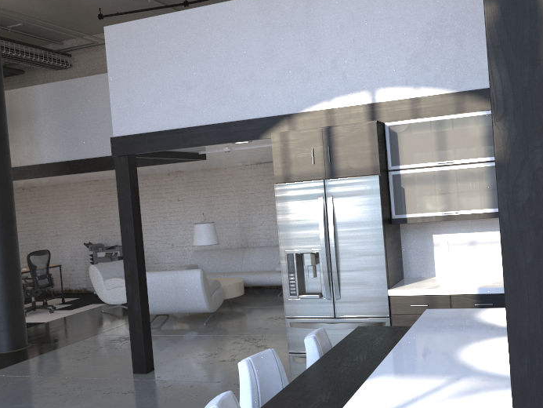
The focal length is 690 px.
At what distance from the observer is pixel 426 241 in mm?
5888

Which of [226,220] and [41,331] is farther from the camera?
[226,220]

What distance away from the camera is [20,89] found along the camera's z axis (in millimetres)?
9792

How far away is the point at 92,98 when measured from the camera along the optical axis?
9.37m

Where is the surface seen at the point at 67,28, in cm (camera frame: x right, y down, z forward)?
(-352, -302, 1194)

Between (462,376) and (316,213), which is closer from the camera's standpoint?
(462,376)

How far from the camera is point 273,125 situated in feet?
20.7

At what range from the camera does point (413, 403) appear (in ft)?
7.48

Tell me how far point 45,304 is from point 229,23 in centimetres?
782

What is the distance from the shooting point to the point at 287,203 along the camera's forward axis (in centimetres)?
559

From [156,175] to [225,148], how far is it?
548 centimetres

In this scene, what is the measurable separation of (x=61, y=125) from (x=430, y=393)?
8.17 metres

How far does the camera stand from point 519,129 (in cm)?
142

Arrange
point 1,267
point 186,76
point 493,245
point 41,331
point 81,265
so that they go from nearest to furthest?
1. point 493,245
2. point 186,76
3. point 1,267
4. point 41,331
5. point 81,265

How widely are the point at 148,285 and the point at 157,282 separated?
5.9 inches

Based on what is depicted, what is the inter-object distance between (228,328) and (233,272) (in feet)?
9.90

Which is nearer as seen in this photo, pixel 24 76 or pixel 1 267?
pixel 1 267

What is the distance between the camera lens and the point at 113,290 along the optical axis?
11.2 metres

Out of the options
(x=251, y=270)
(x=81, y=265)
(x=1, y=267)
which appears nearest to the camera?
(x=1, y=267)

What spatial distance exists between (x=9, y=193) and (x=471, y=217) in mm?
5908

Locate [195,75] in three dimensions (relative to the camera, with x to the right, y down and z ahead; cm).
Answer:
(-72, -121, 658)

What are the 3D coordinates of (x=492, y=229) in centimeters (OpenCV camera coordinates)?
(179, 21, 570)

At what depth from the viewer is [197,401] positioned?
19.1 feet
